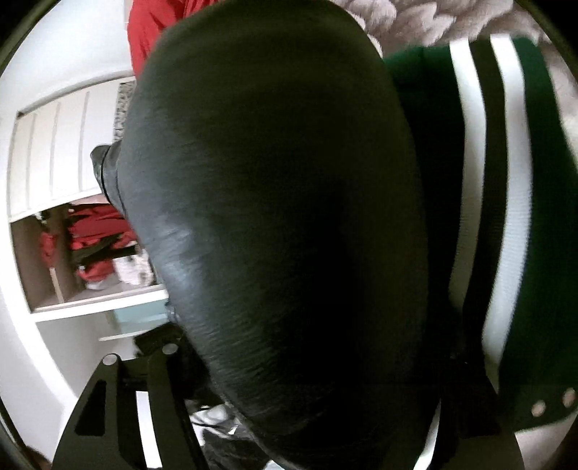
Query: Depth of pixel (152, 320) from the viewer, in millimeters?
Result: 3027 millimeters
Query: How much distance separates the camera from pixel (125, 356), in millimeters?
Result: 2404 millimeters
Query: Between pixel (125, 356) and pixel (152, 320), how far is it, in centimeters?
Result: 80.0 centimeters
